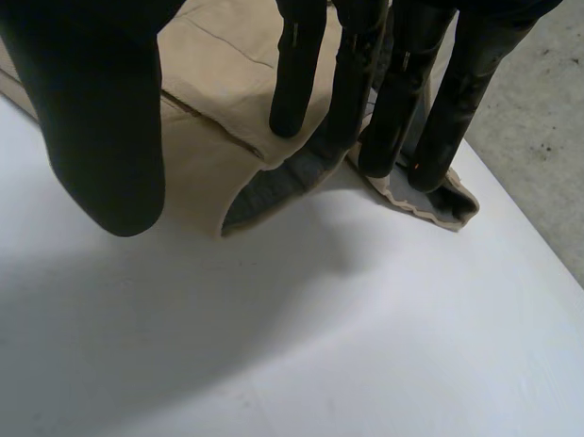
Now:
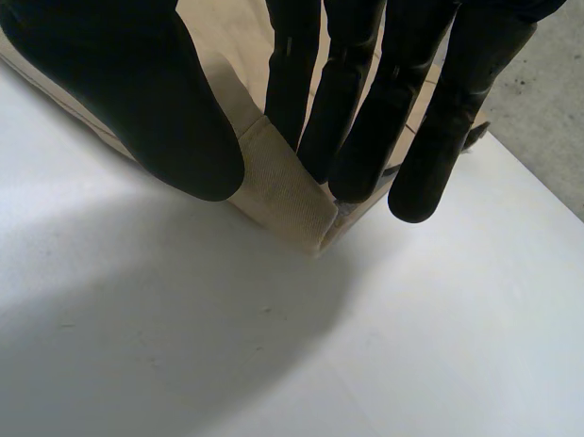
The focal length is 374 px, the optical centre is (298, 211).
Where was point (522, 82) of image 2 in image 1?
[548, 148]
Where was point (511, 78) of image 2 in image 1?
[538, 143]
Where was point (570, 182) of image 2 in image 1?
out of view
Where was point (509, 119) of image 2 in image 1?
[530, 183]
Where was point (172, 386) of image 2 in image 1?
out of view
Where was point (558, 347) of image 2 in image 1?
out of view
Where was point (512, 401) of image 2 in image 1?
out of view
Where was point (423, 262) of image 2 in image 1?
[423, 340]
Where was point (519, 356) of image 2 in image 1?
out of view
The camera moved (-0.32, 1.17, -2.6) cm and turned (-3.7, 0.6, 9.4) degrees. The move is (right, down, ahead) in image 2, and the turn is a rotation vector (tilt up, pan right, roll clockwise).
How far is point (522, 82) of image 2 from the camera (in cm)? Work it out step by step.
Match in image 1: (548, 148)
Lens distortion: small
Without the rotation = (548, 148) rotated by (3.7, -0.6, -9.4) degrees = (531, 83)
Parallax in x = 531 - 522 = 9 px, too small to triangulate
Estimated depth ≈ 53.4 cm
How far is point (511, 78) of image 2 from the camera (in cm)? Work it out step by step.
Match in image 1: (538, 143)
Lens distortion: small
Without the rotation = (538, 143) rotated by (3.7, -0.6, -9.4) degrees = (520, 80)
Parallax in x = 520 - 511 = 9 px, too small to triangulate
Estimated depth ≈ 54.1 cm
